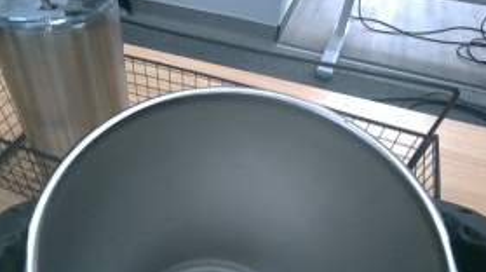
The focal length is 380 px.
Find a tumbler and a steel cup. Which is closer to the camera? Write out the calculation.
Tumbler: pixel (60, 63), depth ≈ 23.9 cm
Steel cup: pixel (241, 269), depth ≈ 11.8 cm
Compare the depths: 11.8 < 23.9
Closer: steel cup
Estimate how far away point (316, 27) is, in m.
1.840
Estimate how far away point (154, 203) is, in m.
0.100
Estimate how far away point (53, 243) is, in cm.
7.5
